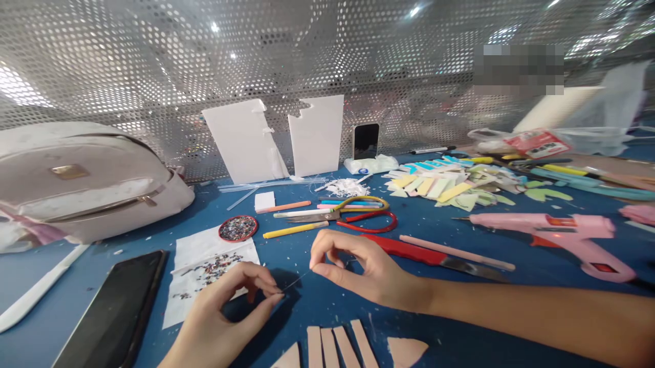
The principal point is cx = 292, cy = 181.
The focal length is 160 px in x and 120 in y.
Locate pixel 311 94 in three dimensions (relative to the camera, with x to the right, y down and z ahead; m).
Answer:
(0.052, -0.319, 0.438)

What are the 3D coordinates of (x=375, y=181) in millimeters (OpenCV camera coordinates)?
(216, 2, 414)

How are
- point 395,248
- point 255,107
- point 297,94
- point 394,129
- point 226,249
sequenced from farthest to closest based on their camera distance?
point 394,129, point 297,94, point 255,107, point 226,249, point 395,248

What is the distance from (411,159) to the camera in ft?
1.65

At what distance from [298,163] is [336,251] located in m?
0.30

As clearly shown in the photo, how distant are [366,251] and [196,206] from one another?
0.40 m

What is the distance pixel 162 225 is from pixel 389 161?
604 mm

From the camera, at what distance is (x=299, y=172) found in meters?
0.46

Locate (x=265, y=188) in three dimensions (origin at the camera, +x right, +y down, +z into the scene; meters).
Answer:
(-0.071, 0.028, 0.429)

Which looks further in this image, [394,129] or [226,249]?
[394,129]

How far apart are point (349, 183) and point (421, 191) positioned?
0.15m

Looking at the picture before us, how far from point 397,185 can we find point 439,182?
72mm

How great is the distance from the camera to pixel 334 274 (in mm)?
157

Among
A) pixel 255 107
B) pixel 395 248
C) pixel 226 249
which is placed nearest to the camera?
pixel 395 248

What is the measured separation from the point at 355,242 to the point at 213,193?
0.40 m

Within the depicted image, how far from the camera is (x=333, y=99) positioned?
37.5 centimetres

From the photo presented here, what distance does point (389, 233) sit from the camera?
0.890 ft

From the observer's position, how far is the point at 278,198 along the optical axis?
38.7 cm

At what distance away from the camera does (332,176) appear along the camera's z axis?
45.7 cm

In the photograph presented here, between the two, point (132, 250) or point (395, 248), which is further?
point (132, 250)

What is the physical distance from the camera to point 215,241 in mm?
292

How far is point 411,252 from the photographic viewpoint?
0.23 m

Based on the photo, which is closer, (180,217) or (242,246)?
(242,246)
